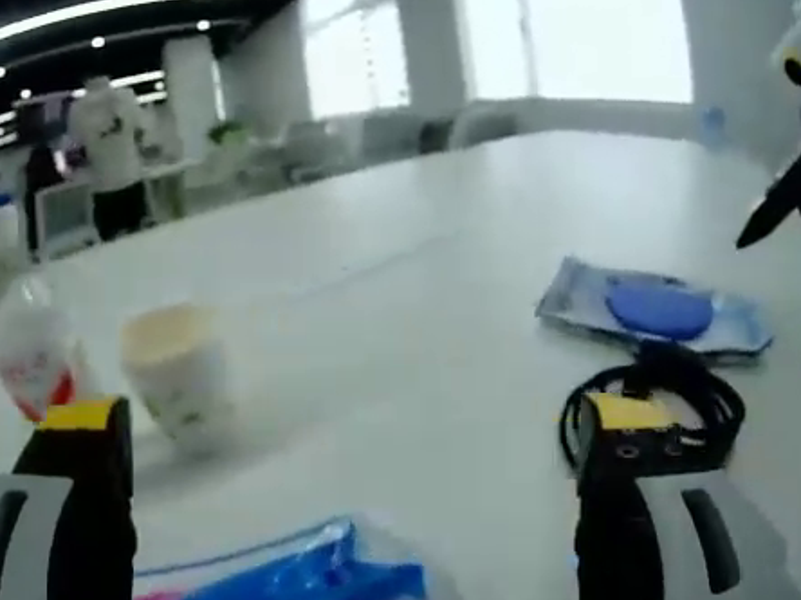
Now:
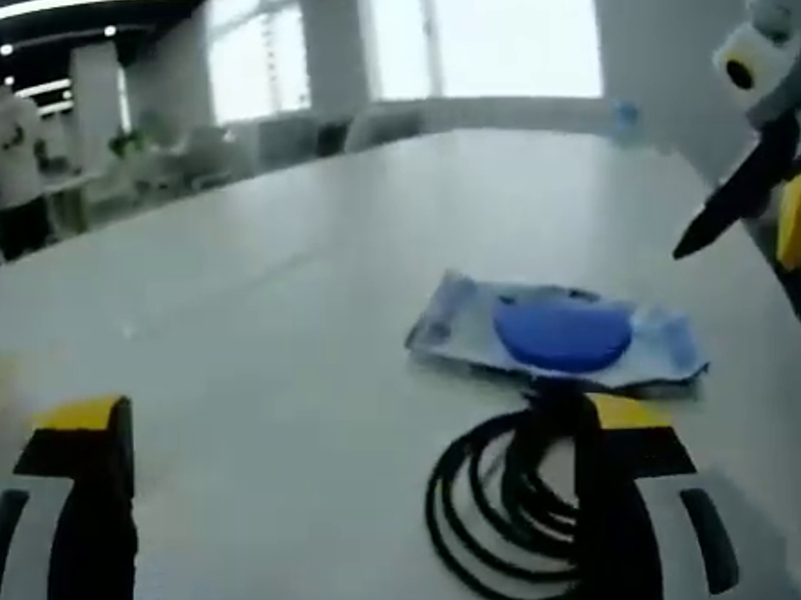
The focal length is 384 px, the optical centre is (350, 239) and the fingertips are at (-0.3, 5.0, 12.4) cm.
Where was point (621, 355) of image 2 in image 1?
[705, 329]
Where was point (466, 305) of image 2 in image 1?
[582, 283]
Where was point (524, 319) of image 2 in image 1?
[628, 297]
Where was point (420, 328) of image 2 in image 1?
[547, 299]
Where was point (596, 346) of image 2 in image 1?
[686, 321]
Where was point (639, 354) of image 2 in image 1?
[718, 328]
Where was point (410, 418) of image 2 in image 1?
[537, 372]
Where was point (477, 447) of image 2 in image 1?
[598, 390]
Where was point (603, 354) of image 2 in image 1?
[691, 326]
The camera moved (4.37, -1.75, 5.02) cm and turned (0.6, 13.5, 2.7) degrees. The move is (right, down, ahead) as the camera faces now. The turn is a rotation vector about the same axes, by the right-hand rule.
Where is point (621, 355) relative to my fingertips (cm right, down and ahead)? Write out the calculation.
Same point in image 1: (705, 329)
Lens distortion: too large to triangulate
Estimated depth ≈ 20.6 cm
Right of the camera ≈ 18.6 cm
Down from the camera ≈ 8.0 cm
From the fingertips = (right, down, depth) − fingertips = (18.6, 8.0, 20.6) − (-0.3, 5.0, 12.4) = (18.9, 3.0, 8.2) cm
Between the fingers? no
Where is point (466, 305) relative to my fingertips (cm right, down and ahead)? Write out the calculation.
Same point in image 1: (582, 283)
Lens distortion: significant, but it mostly cancels in the depth
Without the rotation = (582, 283) rotated by (-0.6, -13.5, -2.7) degrees = (474, 275)
Disparity in y = 275 − 305 = -30 px
Pixels from centre = 275 − 239 = 36 px
Depth = (focal length × move down − pixels from centre × move ahead) / disparity = (384 × (-1.75) − 36 × 5.02) / (-30) = (-672 − 180.72) / (-30) = -852.72 / (-30) = 28.4 cm
Right of the camera ≈ 9.0 cm
Down from the camera ≈ 5.1 cm
From the fingertips = (right, down, depth) − fingertips = (9.0, 5.1, 28.4) − (-0.3, 5.0, 12.4) = (9.3, 0.1, 16.0) cm
Between the fingers? no
